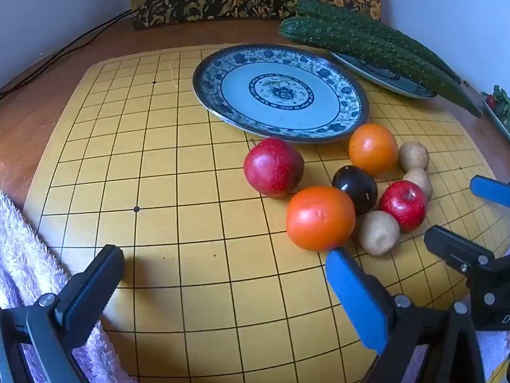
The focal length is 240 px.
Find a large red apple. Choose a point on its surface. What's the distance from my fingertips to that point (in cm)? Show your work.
Where the fingertips would meet: pixel (224, 242), depth ~ 13.1 cm
Large red apple: pixel (273, 166), depth ~ 11.5 cm
Forward = object depth - fingertip depth = 11.5 - 13.1 = -1.6 cm
Right of the fingertips ~ 2.4 cm
Down from the fingertips ~ -4.1 cm
Total distance = sqrt(forward**2 + right**2 + down**2) = sqrt((-1.6)**2 + 2.4**2 + (-4.1)**2) = 5.0 cm
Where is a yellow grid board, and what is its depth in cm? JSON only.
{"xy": [171, 163], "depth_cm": 15.1}
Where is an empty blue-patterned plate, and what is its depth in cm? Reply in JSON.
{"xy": [280, 92], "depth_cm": 19.2}
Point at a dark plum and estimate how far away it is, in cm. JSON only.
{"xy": [355, 189], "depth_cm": 11.2}
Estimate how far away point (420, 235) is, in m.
0.118
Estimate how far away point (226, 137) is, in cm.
16.5
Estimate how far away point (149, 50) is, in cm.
26.8
